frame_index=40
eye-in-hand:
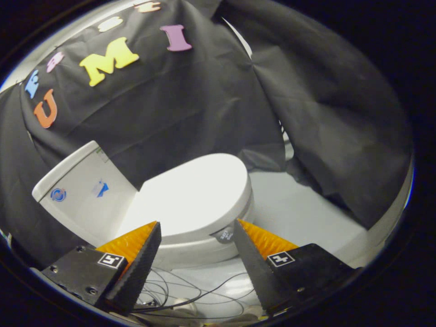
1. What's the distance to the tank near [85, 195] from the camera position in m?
About 0.319 metres.
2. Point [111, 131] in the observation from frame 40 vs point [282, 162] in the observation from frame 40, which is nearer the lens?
Point [111, 131] in the observation from frame 40 is nearer the lens.
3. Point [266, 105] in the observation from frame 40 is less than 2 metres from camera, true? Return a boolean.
True
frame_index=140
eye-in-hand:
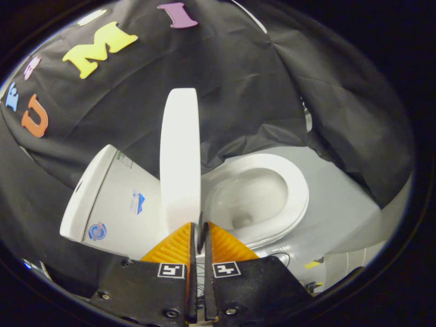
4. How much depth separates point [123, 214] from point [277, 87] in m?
Point [277, 87] sits 0.429 metres further back.
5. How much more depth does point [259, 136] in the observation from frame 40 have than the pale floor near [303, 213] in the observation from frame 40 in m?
Point [259, 136] in the observation from frame 40 is farther by 0.397 metres.
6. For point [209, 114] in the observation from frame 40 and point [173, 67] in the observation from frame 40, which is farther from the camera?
Point [209, 114] in the observation from frame 40 sits farther back.
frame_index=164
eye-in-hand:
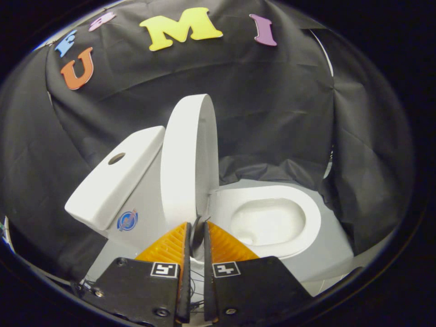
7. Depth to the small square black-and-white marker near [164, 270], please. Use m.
The camera is 0.055 metres from the small square black-and-white marker near [164, 270].
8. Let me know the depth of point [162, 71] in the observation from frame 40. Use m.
About 0.697 metres from the camera.
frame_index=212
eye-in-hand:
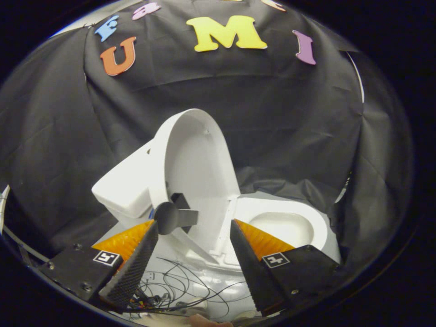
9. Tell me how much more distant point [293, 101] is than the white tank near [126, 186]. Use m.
0.524 metres more distance.
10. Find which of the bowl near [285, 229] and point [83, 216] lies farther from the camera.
It would be point [83, 216].
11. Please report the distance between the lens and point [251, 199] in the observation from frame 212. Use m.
Depth: 0.536 metres.
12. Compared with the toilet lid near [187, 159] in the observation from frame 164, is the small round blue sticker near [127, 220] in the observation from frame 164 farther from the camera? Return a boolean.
True
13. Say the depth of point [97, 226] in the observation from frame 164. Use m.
Maybe 0.140 metres.
